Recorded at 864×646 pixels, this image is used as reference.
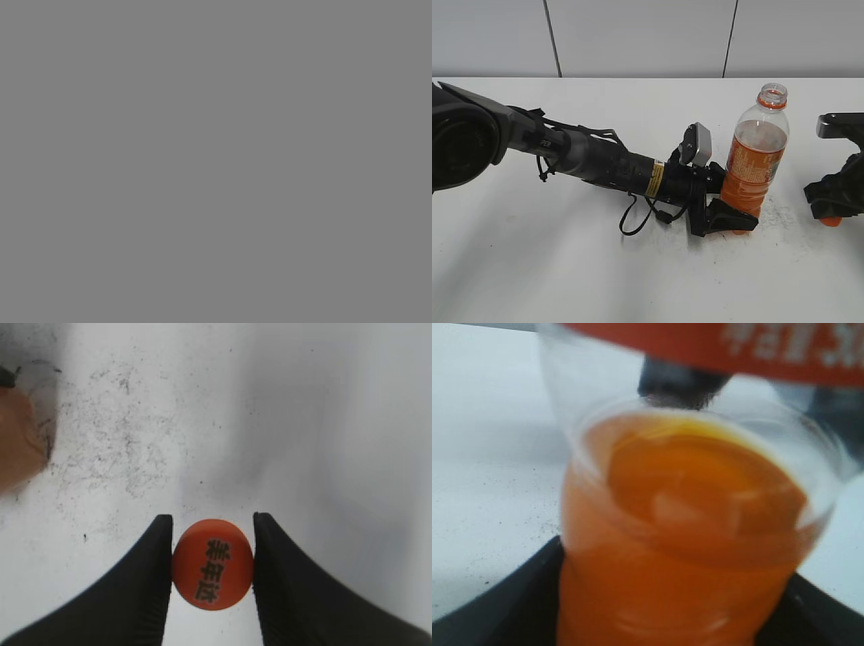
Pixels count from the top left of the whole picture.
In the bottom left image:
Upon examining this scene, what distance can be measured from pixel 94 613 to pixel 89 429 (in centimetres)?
11.7

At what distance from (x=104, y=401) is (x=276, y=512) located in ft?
0.328

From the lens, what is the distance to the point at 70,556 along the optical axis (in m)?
0.172

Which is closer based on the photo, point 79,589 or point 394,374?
point 394,374

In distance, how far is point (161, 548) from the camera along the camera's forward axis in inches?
3.68

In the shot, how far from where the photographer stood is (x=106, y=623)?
0.062 m

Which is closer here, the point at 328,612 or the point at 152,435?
the point at 328,612

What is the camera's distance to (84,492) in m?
0.168

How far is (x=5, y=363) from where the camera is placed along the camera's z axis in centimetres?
16.4

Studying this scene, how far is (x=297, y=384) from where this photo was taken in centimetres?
15.4

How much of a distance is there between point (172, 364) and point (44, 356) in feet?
0.205

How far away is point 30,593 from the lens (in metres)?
0.176

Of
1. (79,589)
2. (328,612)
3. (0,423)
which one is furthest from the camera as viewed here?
(79,589)

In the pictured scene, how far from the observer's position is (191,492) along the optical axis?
164mm

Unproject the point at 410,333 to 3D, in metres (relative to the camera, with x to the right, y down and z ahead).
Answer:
(0.085, -0.061, 0.147)

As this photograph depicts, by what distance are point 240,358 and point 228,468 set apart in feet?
0.170

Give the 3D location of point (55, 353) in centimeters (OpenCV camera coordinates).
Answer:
(-7.8, -5.7, 16.1)

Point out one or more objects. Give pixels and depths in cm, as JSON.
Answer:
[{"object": "cap", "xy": [212, 563], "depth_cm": 10.4}]
